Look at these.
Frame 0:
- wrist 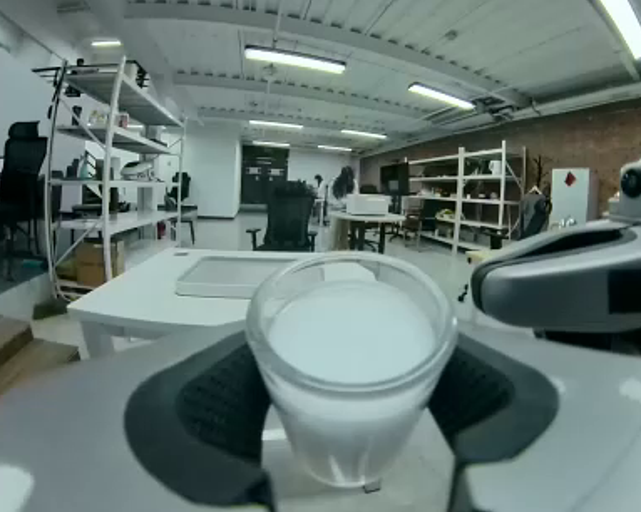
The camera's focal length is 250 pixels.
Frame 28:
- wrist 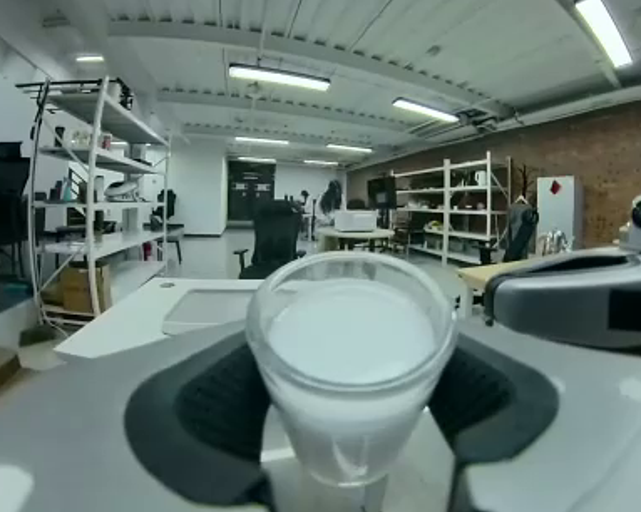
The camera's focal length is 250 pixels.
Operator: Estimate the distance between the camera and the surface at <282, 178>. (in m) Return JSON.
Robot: {"answer_m": 4.82}
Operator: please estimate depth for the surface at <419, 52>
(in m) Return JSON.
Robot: {"answer_m": 1.66}
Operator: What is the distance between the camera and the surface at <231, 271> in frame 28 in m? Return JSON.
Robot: {"answer_m": 3.12}
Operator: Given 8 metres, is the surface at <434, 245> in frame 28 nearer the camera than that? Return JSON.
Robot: {"answer": true}
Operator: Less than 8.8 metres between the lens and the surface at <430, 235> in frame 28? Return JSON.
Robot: {"answer": true}
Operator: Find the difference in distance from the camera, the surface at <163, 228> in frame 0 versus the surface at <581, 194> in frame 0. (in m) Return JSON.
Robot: {"answer_m": 1.15}
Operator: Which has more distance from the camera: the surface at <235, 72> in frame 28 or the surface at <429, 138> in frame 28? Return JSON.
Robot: {"answer": "surface at <429, 138> in frame 28"}
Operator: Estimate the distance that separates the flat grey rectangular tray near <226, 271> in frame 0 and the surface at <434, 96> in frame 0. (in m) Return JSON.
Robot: {"answer_m": 2.79}
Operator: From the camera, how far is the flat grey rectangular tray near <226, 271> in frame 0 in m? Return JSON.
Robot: {"answer_m": 0.58}
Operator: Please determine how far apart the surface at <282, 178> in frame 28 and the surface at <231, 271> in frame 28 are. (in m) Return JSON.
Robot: {"answer_m": 2.45}
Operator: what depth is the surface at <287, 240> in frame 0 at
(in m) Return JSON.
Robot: {"answer_m": 2.02}
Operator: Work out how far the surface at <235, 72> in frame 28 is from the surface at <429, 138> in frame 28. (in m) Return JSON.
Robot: {"answer_m": 3.06}
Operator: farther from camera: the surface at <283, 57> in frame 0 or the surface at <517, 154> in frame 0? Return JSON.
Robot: {"answer": "surface at <517, 154> in frame 0"}
